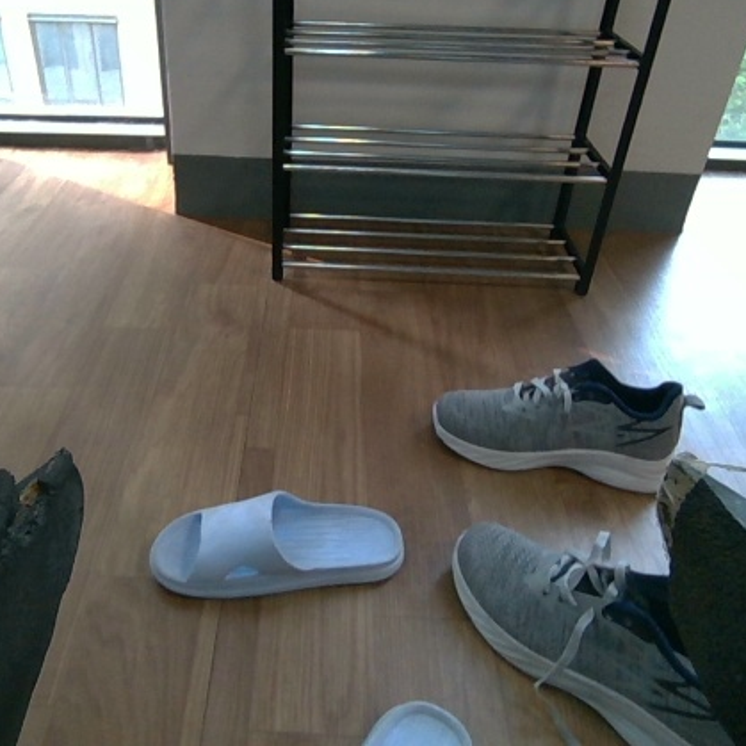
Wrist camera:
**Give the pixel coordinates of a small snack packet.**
This photo doesn't show any small snack packet.

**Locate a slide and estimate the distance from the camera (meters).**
(275, 542), 0.625 meters

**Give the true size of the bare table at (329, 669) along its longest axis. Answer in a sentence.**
I can't spot any bare table.

